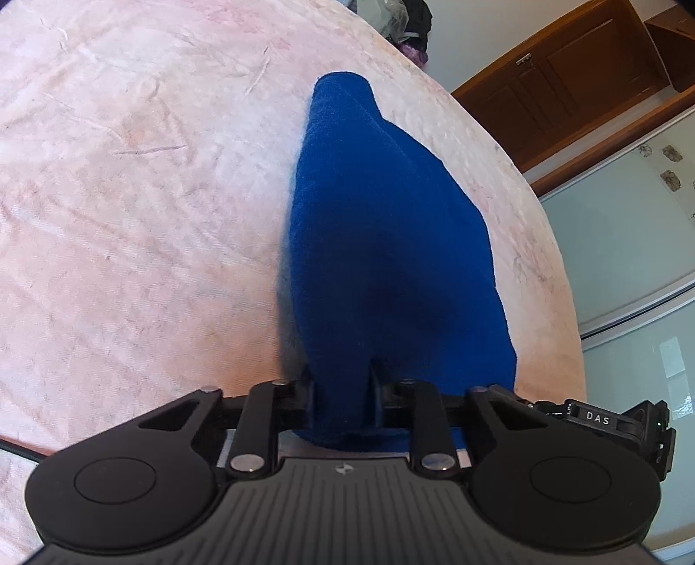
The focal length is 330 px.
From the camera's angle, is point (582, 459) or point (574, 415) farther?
point (574, 415)

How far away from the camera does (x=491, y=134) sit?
216.1 centimetres

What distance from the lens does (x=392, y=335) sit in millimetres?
162

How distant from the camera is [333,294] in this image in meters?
0.146

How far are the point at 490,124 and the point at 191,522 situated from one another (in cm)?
271.6

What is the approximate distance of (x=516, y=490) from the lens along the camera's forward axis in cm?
4.6

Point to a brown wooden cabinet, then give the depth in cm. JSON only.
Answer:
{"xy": [564, 87], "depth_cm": 164.7}

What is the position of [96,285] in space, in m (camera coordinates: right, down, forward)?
(-0.101, -0.001, 0.106)

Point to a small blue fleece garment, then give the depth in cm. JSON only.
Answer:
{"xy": [382, 226], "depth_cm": 17.8}

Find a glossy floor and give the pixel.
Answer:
[629,260]

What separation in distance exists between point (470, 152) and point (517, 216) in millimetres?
153

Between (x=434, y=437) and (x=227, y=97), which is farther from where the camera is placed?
(x=227, y=97)

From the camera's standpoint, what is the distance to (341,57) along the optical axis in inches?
13.33

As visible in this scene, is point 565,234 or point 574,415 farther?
point 565,234

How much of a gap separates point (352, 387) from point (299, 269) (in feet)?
0.187

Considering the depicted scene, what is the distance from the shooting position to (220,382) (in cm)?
12.6

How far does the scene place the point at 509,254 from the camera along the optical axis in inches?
16.75

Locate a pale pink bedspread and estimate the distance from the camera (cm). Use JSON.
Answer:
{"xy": [130, 195], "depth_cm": 12.6}

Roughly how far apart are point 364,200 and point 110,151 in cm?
14.2

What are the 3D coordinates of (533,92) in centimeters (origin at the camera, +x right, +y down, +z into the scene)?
(142.4, -146.5, 178.4)

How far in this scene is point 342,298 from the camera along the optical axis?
0.148 metres
